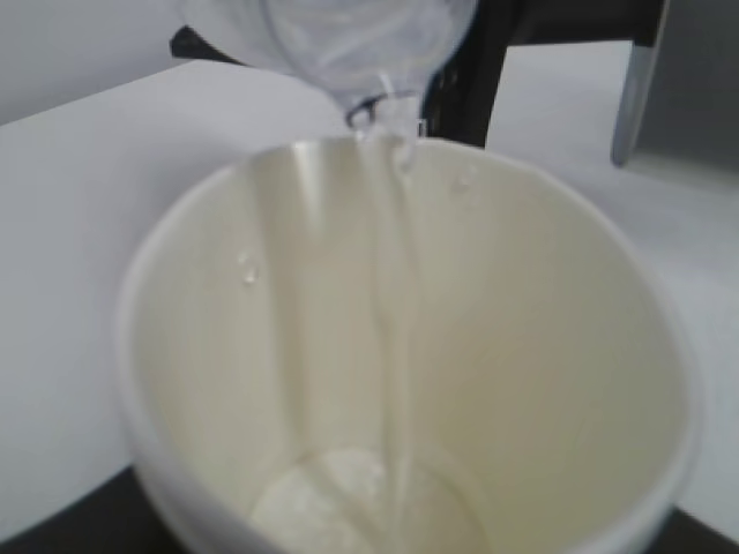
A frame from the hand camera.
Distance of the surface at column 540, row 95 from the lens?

Approximately 37.7 centimeters

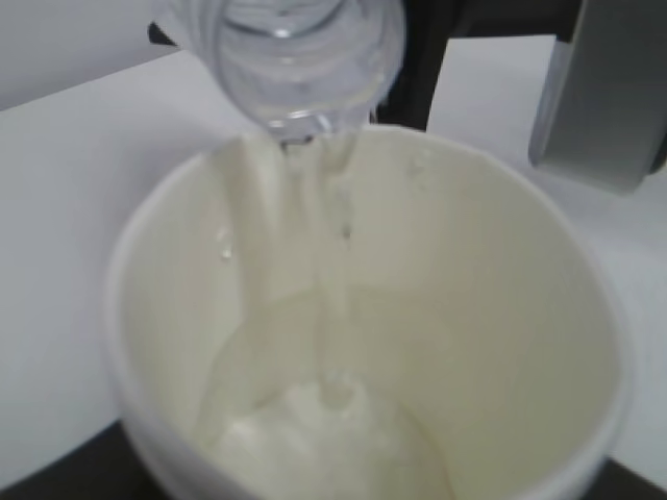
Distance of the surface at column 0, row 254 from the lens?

Approximately 23.4 centimeters

